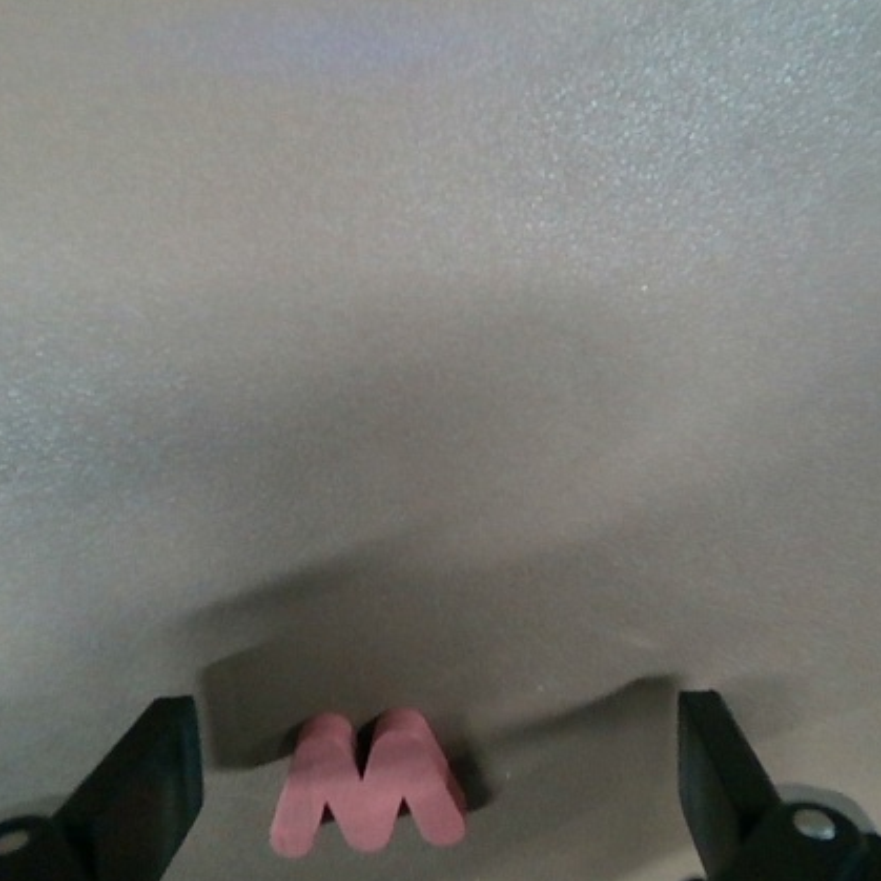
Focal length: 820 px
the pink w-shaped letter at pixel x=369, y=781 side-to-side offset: left by 1.2 centimeters
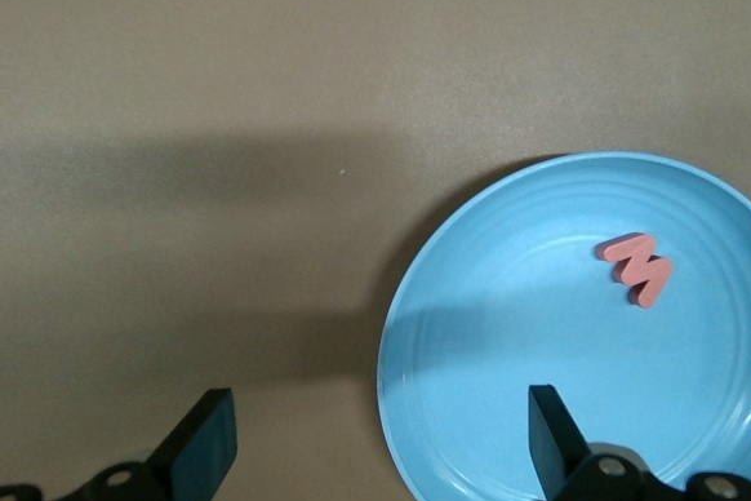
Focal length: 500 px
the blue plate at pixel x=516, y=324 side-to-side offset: right by 5.9 centimeters
